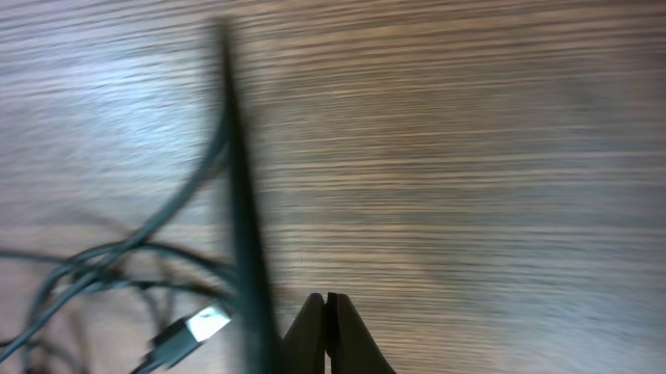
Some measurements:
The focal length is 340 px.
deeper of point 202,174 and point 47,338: point 47,338
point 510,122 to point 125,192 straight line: 15.2 cm
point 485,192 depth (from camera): 12.1 cm
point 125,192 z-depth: 14.2 cm
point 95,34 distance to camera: 12.4 cm
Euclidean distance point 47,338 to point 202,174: 13.3 cm
